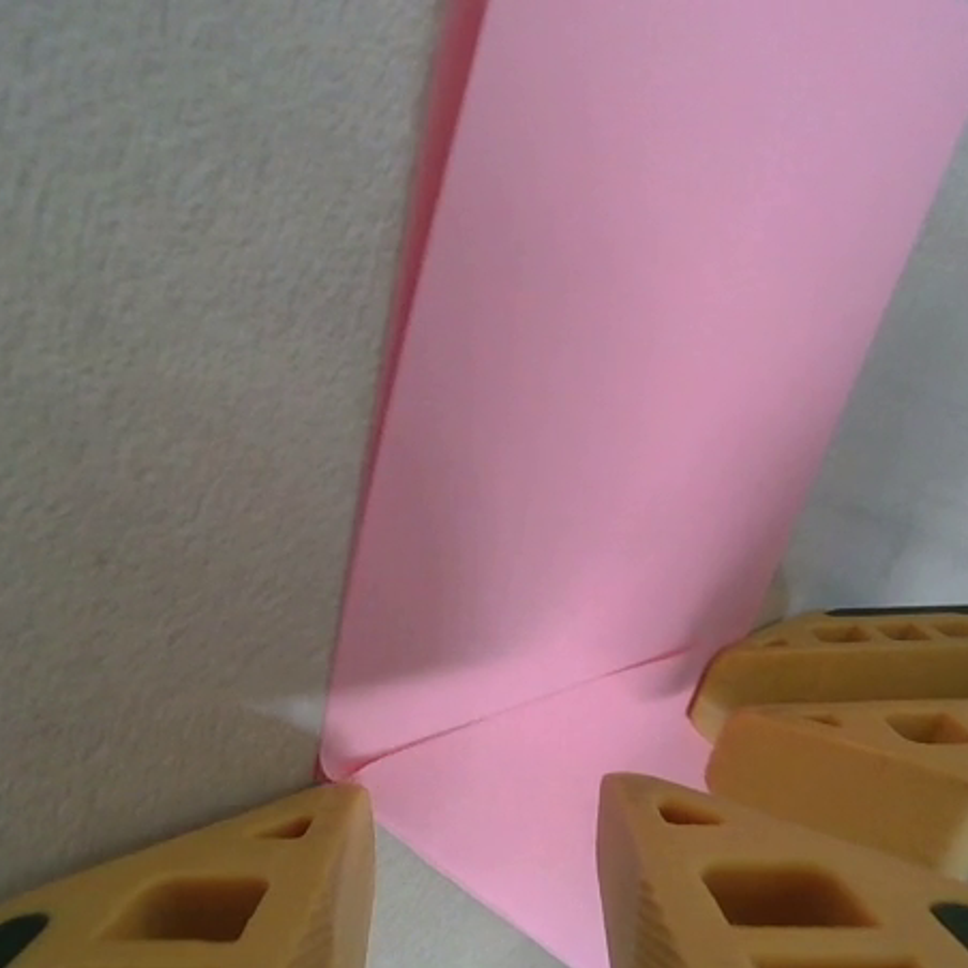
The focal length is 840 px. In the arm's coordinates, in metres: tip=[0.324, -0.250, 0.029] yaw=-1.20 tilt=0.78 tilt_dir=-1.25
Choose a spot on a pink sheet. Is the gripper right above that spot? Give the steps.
Pink sheet: at (686, 191)
Going straight down, the gripper lands at: (409, 758)
Gap right in the picture ≈ 0.040 m
Gap up in the picture ≈ 0.062 m
Picture right, in the arm's axes = (cos(yaw), sin(yaw)) = (cos(-1.20), sin(-1.20)) = (0.362, -0.932)
Picture up, in the arm's axes = (-sin(yaw), cos(yaw)) = (0.932, 0.362)
Move = gap right × picture right + gap up × picture up = 0.040 × (0.362, -0.932) + 0.062 × (0.932, 0.362) = (0.072, -0.015) m
New position = tip + move = (0.324, -0.250) + (0.072, -0.015) = (0.396, -0.265) m
Length of the move = √(0.072² + (-0.015)²) = 0.074 m
Lined up (within 0.02 m)? 0.074 ≥ 0.02, so no
